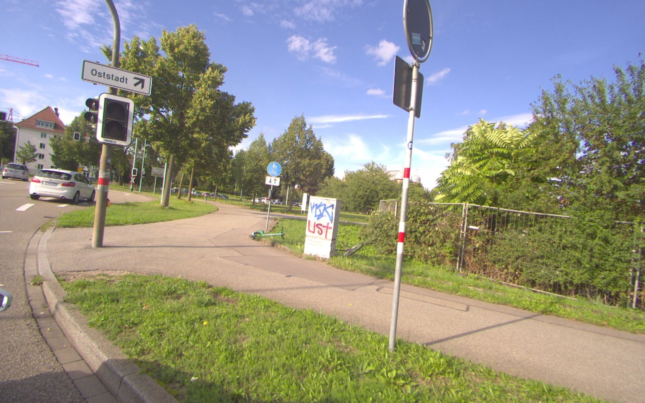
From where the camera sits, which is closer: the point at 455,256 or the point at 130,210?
the point at 455,256

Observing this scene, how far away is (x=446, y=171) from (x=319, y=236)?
20.4ft

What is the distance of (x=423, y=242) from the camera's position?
10.4 meters

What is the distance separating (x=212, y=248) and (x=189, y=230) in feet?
10.5

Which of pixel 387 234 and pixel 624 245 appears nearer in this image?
pixel 624 245

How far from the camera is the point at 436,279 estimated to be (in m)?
6.97

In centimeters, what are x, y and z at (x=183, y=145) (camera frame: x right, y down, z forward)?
(-859, -380, 2023)

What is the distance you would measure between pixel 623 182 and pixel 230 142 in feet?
51.2

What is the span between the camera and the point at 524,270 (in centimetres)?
822

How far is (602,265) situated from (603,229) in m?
0.82

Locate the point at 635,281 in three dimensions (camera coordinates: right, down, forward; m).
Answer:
(6.70, 1.47, 7.13)

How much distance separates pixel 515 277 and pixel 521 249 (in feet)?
2.96

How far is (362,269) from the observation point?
7433 millimetres

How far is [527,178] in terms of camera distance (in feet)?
27.6

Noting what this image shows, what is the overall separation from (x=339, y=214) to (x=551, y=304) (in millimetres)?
4660

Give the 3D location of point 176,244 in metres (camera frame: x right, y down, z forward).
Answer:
(-3.76, 0.83, 8.44)

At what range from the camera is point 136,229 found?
33.5 ft

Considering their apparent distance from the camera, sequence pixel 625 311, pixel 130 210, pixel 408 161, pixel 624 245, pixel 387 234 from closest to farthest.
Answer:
pixel 408 161 → pixel 625 311 → pixel 624 245 → pixel 387 234 → pixel 130 210

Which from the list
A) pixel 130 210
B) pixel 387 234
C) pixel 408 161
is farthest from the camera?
pixel 130 210

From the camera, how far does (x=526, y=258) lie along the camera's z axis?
26.9ft

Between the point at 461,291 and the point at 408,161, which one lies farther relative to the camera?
the point at 461,291

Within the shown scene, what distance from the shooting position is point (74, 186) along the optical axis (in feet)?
52.0

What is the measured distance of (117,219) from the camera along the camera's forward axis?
37.6 feet
